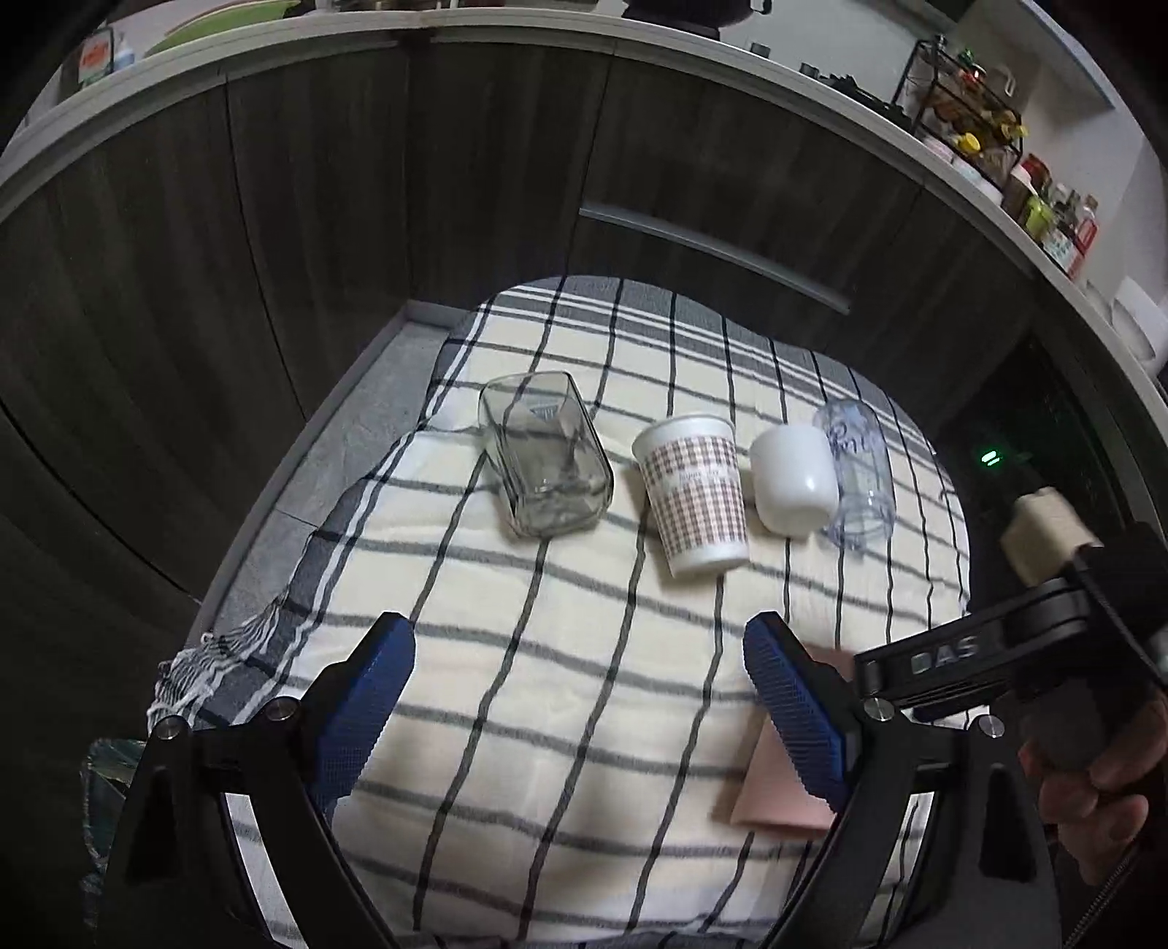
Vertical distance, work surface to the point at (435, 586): 0.00 m
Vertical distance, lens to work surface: 0.25 m
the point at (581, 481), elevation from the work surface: 0.05 m
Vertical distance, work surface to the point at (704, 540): 0.04 m
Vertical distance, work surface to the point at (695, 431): 0.06 m
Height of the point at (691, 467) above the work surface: 0.06 m
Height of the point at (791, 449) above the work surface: 0.06 m
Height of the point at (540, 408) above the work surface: 0.06 m
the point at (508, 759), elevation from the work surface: 0.00 m
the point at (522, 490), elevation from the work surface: 0.05 m
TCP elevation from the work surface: 0.13 m
